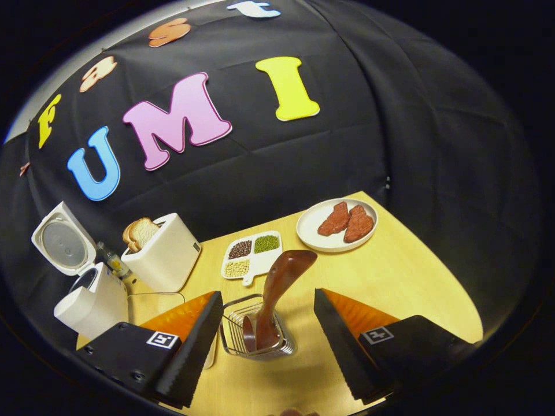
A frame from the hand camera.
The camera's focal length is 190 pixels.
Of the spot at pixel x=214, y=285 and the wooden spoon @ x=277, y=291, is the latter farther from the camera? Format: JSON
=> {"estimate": false}
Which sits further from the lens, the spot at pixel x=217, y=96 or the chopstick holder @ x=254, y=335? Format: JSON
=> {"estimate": "spot at pixel x=217, y=96"}
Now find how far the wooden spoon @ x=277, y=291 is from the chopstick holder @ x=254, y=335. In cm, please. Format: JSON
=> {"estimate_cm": 9.2}
